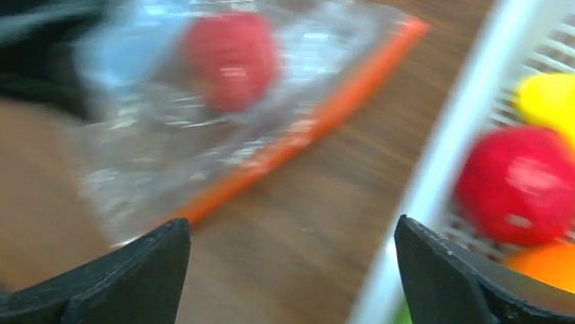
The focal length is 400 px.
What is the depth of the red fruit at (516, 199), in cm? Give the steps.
Physical size: about 7.5 cm
Edge pixels: (503, 242), (541, 127)
Apparent size = sqrt((541 - 503)^2 + (242 - 127)^2) = 121 px
Depth = focal length * physical size / apparent size = 400 * 7.5 / 121 = 24.8 cm
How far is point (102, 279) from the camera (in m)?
0.09
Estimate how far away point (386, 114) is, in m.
0.31
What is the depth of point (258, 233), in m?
0.29
